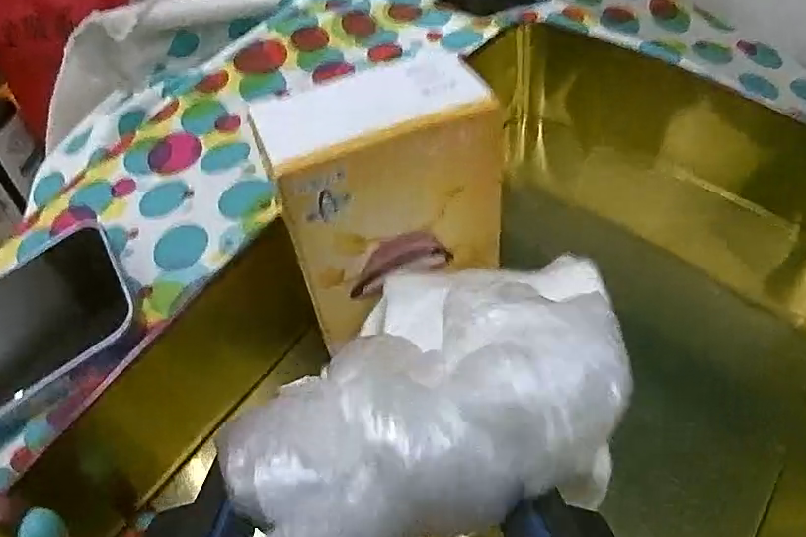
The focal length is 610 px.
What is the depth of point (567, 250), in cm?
21.1
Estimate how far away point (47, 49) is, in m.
0.36
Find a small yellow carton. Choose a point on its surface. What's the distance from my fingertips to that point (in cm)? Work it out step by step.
Where the fingertips would meet: pixel (381, 470), depth ≈ 12.9 cm
Small yellow carton: pixel (385, 164), depth ≈ 12.5 cm
Forward = object depth - fingertip depth = 12.5 - 12.9 = -0.4 cm
Right of the fingertips ≈ 0.1 cm
Down from the fingertips ≈ -6.6 cm
Total distance = √(forward² + right² + down²) = √((-0.4)² + 0.1² + (-6.6)²) = 6.6 cm
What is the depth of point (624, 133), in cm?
22.7
